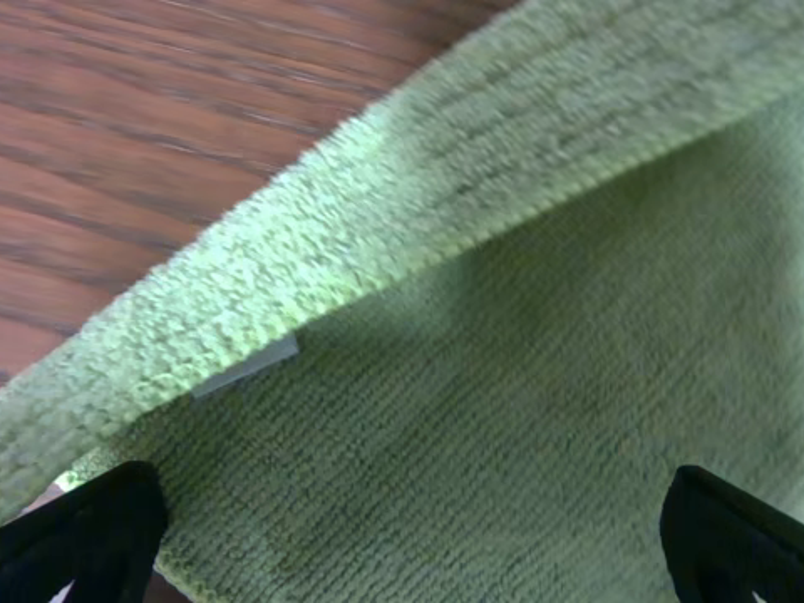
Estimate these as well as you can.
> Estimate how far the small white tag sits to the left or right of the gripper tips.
Left by 0.9 inches
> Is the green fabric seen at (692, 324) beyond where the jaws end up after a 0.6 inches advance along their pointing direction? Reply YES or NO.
YES
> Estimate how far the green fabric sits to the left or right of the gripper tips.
Right by 2.3 inches
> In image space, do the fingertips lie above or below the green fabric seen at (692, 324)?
Below
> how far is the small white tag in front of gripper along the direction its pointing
0.7 inches
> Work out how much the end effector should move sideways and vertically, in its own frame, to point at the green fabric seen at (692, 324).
Right by 2.3 inches, up by 0.8 inches
